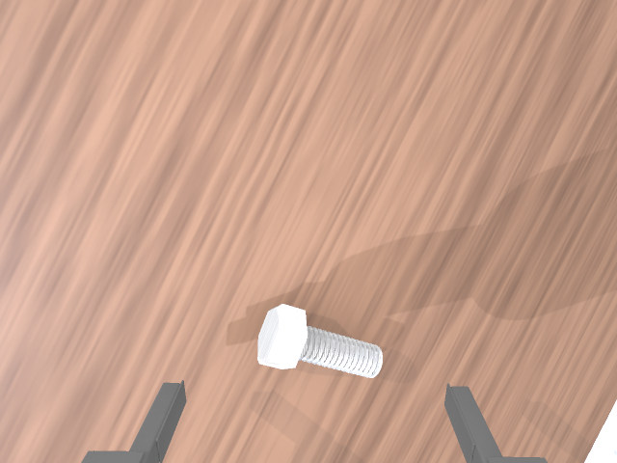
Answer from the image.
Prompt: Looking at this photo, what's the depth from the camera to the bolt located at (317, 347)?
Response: 18.2 centimeters.

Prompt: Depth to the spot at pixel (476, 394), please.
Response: 23.9 centimeters.

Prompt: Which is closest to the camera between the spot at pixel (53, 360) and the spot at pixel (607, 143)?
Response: The spot at pixel (53, 360).

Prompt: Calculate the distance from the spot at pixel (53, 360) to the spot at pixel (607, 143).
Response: 30.2 centimeters.

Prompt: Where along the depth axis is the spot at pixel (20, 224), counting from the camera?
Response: 15.8 centimeters.

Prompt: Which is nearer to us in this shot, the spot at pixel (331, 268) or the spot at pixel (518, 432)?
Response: The spot at pixel (331, 268).

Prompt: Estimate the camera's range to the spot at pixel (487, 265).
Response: 22.6 centimeters.

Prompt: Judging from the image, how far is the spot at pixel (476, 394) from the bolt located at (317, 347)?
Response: 11.7 centimeters.

